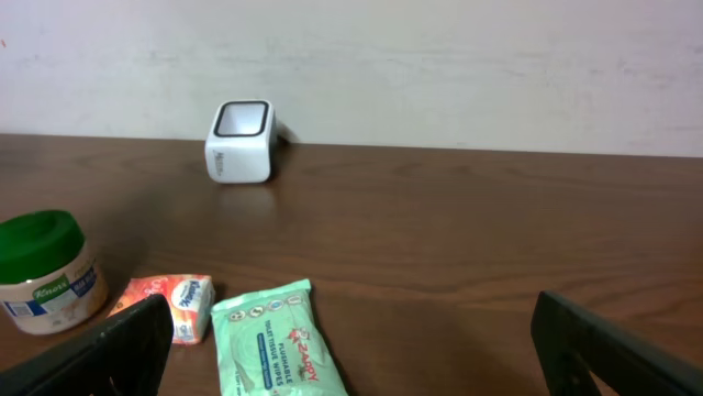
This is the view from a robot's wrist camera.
Query: Suppose the white barcode scanner gets packed so it sits right over the green-lidded jar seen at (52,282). In the photo, does the white barcode scanner move left or right?
Result: Left
Query: If the image is covered over from the top downward, is the white barcode scanner hidden before the green-lidded jar?
Result: Yes
Query: If a robot used the white barcode scanner's position as its estimate of where the green-lidded jar is, which way would that estimate be off in the image, left or right?
Result: Right
Query: Pulled directly away from the camera, would the white barcode scanner lead the way ahead of the green-lidded jar?
Result: Yes
Query: If the white barcode scanner is ranked as more distant from the camera than the green-lidded jar, is that ranking correct or wrong?
Result: Correct
